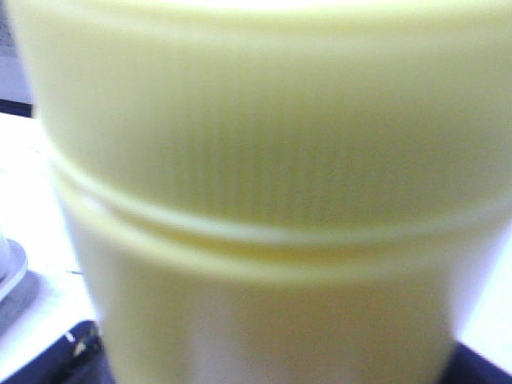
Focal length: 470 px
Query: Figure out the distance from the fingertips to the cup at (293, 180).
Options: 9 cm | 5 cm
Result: 5 cm
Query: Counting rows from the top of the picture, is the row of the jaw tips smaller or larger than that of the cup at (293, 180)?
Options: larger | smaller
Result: larger
